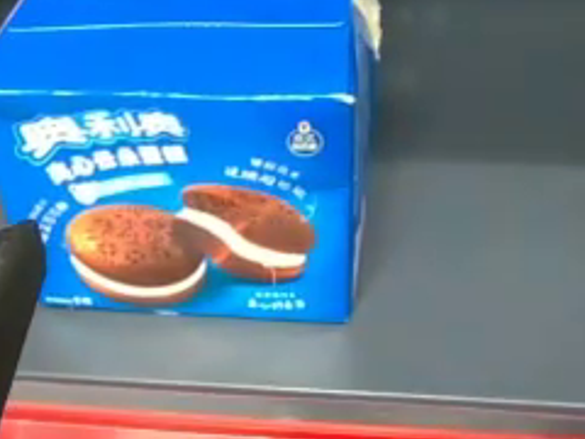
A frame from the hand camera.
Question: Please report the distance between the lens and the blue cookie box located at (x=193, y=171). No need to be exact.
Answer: approximately 10 inches

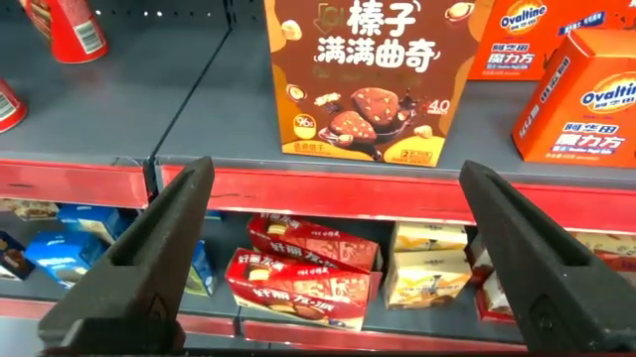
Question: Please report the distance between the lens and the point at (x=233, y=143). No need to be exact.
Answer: approximately 12 inches

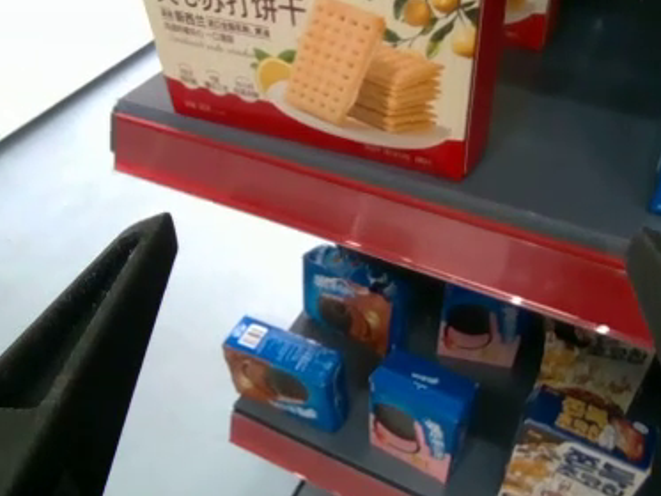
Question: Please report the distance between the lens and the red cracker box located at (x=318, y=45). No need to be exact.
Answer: approximately 12 inches

